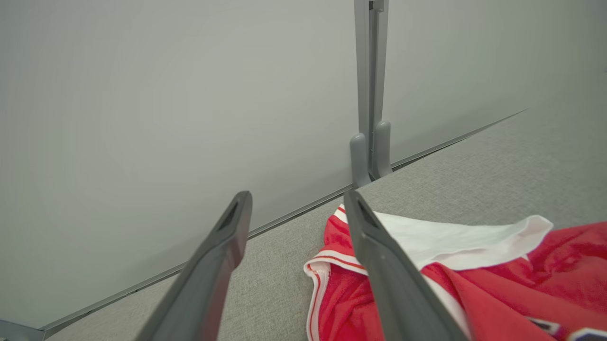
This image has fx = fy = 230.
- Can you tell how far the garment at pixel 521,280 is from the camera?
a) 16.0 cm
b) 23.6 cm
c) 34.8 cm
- a) 16.0 cm
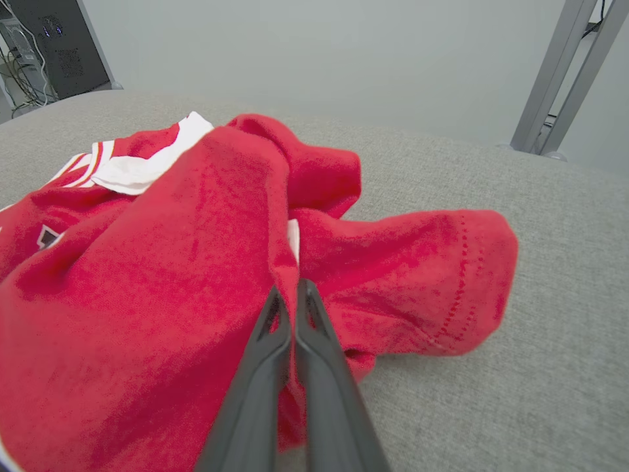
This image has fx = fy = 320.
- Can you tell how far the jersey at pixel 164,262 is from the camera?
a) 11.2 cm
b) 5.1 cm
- a) 11.2 cm
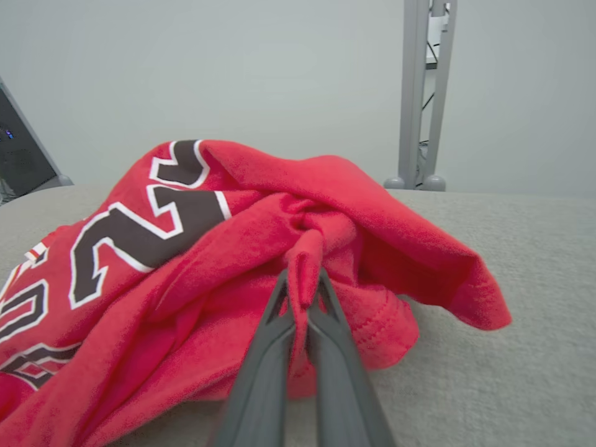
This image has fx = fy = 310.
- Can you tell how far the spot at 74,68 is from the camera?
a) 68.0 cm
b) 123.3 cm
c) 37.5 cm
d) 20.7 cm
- a) 68.0 cm
